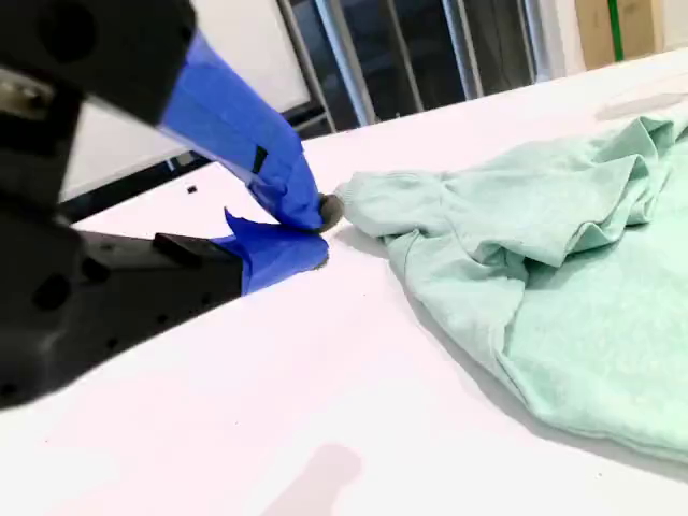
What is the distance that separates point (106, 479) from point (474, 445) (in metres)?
0.11

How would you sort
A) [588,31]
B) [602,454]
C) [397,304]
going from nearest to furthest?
[602,454], [397,304], [588,31]

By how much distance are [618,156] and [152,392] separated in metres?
0.22

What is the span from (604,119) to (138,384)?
309 mm

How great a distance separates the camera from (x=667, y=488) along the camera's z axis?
0.07 meters

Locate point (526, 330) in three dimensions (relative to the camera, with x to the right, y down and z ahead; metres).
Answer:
(0.051, 0.019, 0.119)

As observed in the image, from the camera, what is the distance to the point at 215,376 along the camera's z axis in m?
0.16

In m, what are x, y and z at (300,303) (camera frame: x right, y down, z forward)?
(-0.021, 0.018, 0.191)

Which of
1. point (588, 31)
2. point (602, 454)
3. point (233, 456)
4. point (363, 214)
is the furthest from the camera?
point (588, 31)

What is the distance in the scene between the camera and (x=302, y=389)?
135mm

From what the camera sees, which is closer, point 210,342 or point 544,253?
point 544,253

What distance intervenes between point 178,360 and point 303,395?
0.257 feet

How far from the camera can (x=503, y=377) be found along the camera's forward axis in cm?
10.4

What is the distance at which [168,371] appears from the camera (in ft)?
0.58

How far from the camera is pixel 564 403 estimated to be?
0.09 metres

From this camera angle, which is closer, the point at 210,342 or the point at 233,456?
the point at 233,456

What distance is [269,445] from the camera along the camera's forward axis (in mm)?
118

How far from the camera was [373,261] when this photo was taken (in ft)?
0.67

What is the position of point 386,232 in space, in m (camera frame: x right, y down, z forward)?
(0.019, -0.015, 0.204)

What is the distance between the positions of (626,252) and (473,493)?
95 mm

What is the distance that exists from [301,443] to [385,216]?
0.12 metres

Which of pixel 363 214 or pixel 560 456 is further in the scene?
pixel 363 214

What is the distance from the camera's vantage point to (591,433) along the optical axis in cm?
8.7
